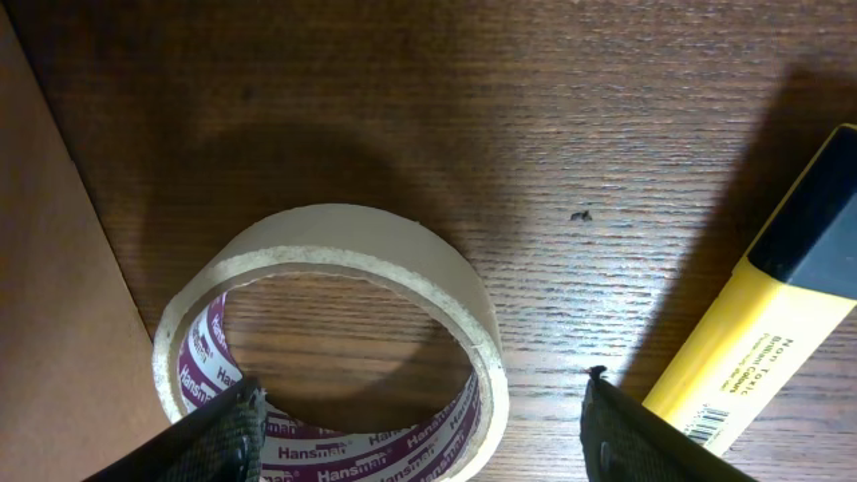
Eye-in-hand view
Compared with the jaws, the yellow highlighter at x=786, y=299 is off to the right.
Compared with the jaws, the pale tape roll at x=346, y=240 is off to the left.
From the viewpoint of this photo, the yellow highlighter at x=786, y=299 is 9.9 cm away.
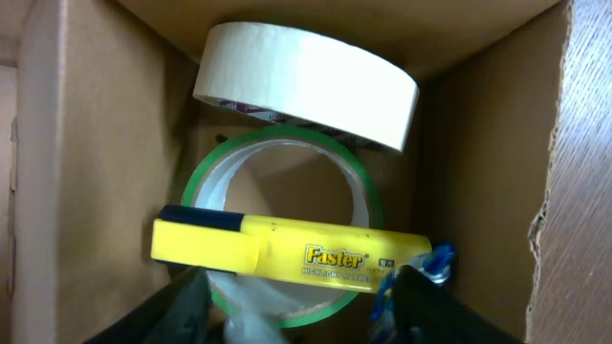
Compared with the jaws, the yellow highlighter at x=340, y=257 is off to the right.
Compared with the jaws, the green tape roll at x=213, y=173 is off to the left.
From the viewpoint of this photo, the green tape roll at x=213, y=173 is 13.8 cm away.
